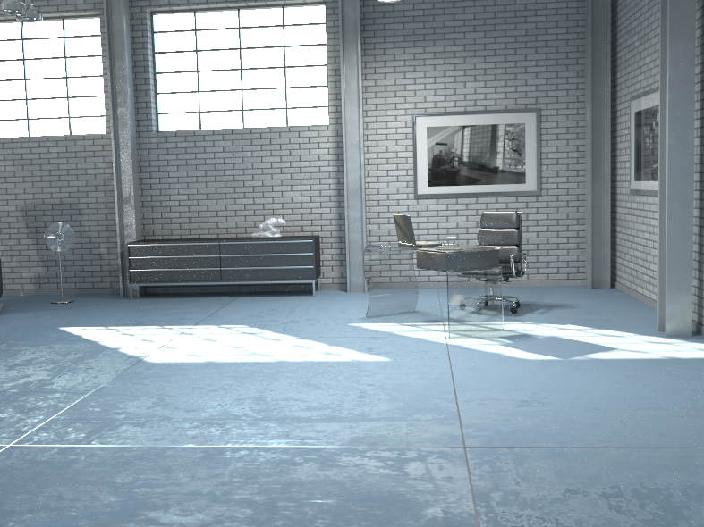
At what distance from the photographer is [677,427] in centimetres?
413

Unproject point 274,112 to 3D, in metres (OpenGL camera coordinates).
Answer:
(-0.97, 1.87, -9.80)

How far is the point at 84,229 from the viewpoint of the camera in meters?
9.95

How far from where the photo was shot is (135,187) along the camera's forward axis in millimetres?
9617

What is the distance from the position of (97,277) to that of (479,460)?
7400 millimetres

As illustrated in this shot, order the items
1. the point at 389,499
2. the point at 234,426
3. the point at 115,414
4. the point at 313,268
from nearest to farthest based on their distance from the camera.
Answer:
1. the point at 389,499
2. the point at 234,426
3. the point at 115,414
4. the point at 313,268

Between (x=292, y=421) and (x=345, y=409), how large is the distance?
0.36 metres

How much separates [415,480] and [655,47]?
18.5 feet

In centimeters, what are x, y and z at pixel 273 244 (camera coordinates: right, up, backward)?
(-92, 22, -924)

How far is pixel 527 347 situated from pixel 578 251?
365cm

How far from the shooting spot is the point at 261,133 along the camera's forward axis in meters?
9.64

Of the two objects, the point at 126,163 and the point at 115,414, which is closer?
the point at 115,414

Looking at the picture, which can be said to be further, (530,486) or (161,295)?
(161,295)

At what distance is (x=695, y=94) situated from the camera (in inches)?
255

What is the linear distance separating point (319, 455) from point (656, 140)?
520 centimetres

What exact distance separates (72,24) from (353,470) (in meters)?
8.20

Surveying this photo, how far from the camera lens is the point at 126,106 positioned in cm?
944

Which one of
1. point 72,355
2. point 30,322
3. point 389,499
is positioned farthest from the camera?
point 30,322

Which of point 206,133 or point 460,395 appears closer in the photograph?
point 460,395

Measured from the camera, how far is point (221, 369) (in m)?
5.70

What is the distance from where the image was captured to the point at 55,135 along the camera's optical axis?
10.0 meters

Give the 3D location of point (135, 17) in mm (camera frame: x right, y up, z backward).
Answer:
(-2645, 3010, -9621)

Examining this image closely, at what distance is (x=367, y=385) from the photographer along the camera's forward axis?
514cm
